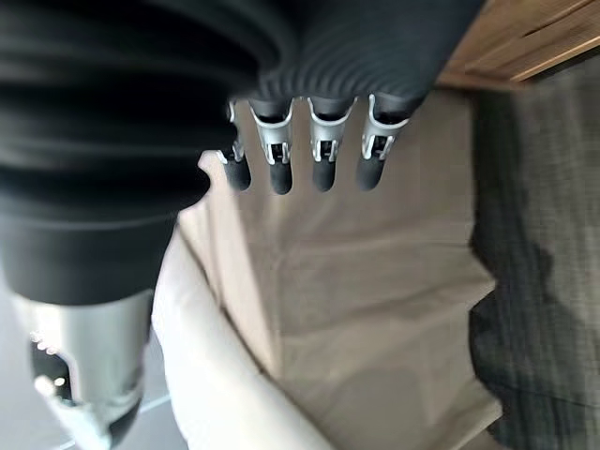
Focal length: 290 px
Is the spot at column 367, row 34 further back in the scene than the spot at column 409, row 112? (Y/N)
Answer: N
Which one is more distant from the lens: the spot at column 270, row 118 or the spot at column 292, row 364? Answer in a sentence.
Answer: Given the spot at column 270, row 118 and the spot at column 292, row 364, the farther one from the lens is the spot at column 292, row 364.
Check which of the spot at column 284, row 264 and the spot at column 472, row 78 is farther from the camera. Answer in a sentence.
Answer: Of the spot at column 284, row 264 and the spot at column 472, row 78, the one sitting further away is the spot at column 472, row 78.
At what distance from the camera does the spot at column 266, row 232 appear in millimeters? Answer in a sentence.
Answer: In this image, the depth of the spot at column 266, row 232 is roughly 348 mm.
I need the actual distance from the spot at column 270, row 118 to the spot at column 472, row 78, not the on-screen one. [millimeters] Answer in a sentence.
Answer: In the real scene, the spot at column 270, row 118 and the spot at column 472, row 78 are separated by 498 mm, point to point.
